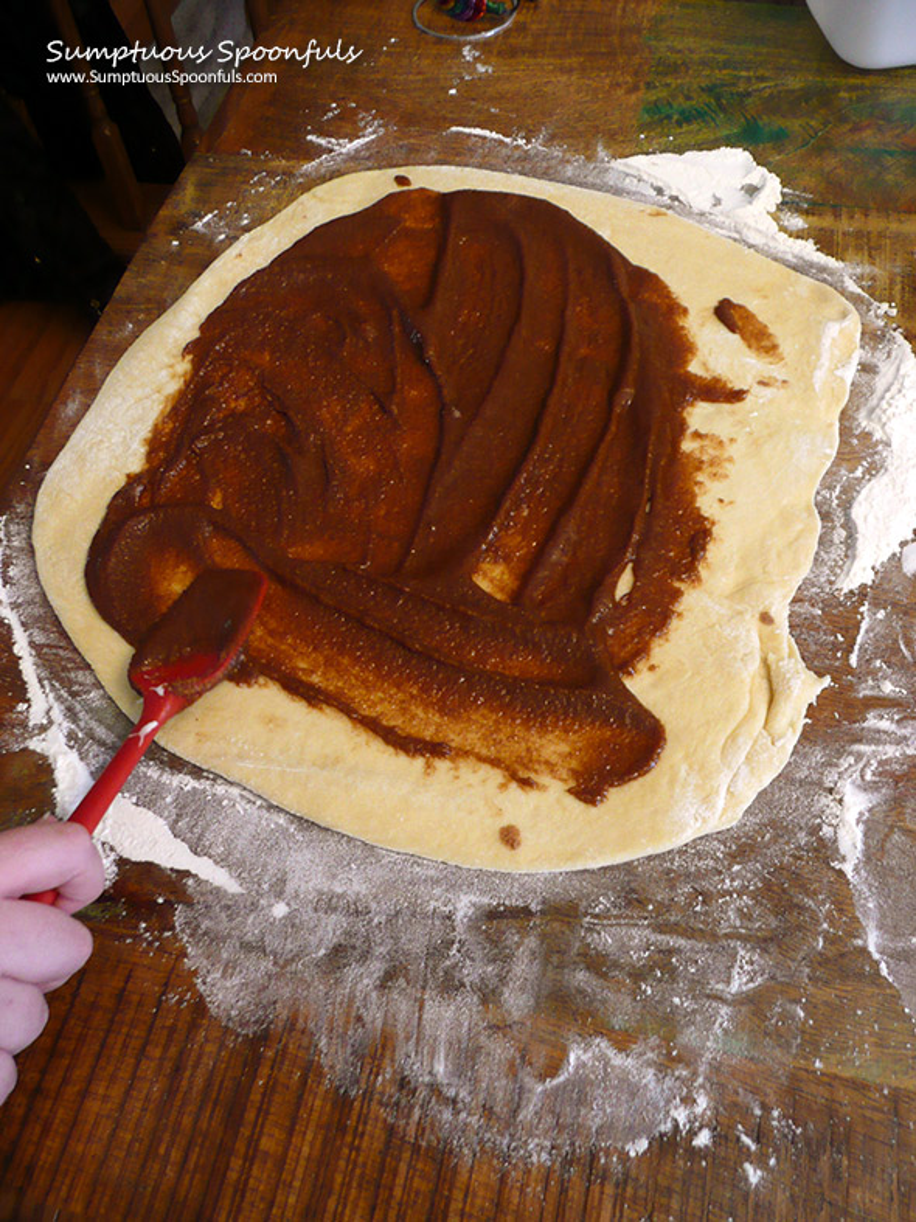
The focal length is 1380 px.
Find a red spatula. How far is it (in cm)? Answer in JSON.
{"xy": [177, 671], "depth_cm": 71.2}
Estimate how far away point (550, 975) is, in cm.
66.1
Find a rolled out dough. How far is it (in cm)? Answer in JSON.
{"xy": [687, 670], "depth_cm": 72.0}
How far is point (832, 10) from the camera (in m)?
0.98
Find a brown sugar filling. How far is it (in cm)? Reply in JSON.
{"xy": [435, 483], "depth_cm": 77.1}
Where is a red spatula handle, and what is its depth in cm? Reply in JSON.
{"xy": [121, 767], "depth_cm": 66.6}
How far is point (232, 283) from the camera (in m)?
0.88
